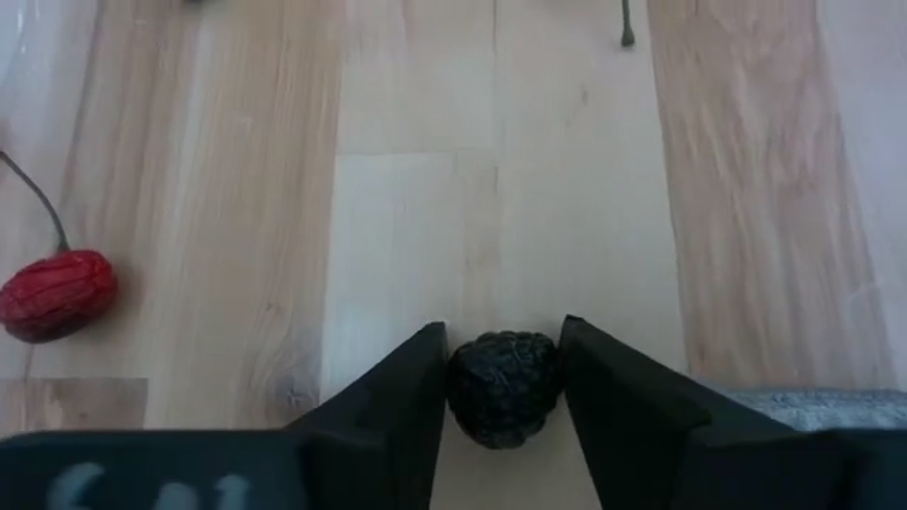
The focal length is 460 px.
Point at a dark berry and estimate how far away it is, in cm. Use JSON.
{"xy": [502, 388], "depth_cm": 9.2}
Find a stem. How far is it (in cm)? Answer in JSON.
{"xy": [60, 234], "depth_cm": 12.4}
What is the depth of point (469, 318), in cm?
11.3
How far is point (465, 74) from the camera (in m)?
0.128
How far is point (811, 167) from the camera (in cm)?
11.6
